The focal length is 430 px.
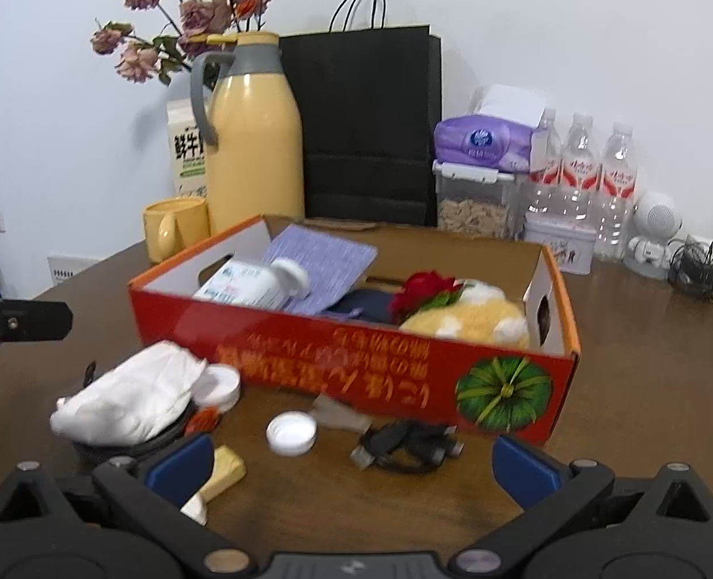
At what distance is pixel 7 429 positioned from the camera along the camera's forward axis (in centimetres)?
24.4

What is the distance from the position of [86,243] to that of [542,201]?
1.165 metres

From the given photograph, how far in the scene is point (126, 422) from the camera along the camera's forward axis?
0.224 m

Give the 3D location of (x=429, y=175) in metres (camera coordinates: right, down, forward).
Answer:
(0.105, -0.165, 0.596)

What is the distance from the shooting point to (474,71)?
0.610 metres

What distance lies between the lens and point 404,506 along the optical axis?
0.210m

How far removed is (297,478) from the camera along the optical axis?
0.228 metres

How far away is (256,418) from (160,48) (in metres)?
0.662

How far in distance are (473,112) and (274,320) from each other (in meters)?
0.479

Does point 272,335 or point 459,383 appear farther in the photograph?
point 272,335

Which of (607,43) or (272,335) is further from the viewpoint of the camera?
(607,43)

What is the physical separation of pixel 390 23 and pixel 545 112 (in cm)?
29.6

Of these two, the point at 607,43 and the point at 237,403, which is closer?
the point at 237,403

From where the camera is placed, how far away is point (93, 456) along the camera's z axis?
0.215 meters

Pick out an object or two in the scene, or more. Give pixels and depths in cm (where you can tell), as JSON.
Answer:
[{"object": "white bottle", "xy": [253, 285], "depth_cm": 33.3}, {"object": "black cable", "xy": [405, 446]}, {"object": "round white lid", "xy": [219, 385], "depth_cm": 28.3}, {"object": "white cap", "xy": [291, 433], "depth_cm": 25.2}, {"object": "yellow plush toy", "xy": [468, 316], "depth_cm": 29.8}]

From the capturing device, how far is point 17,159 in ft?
3.500

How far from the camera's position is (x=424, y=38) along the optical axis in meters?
0.511

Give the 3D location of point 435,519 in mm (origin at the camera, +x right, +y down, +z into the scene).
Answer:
(43, 121, 201)
